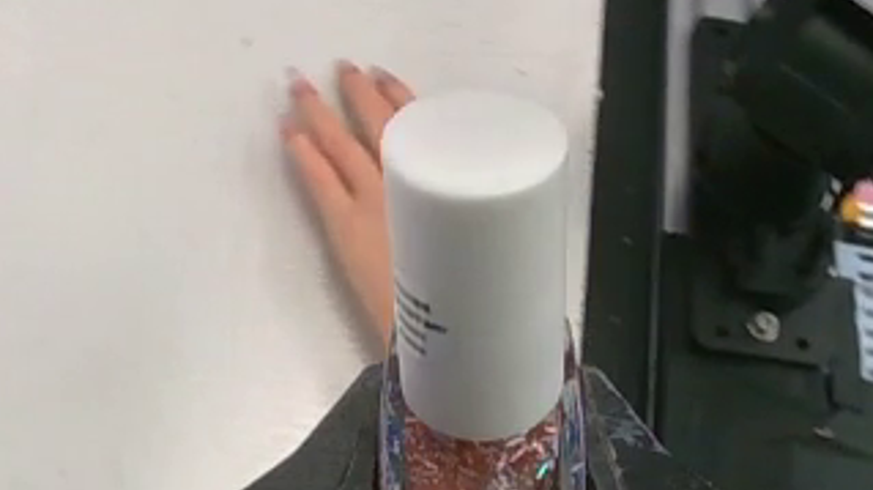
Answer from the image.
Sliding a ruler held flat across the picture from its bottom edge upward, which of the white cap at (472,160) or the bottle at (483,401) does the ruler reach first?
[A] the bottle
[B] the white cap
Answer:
A
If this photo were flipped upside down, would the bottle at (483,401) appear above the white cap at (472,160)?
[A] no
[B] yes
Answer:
B
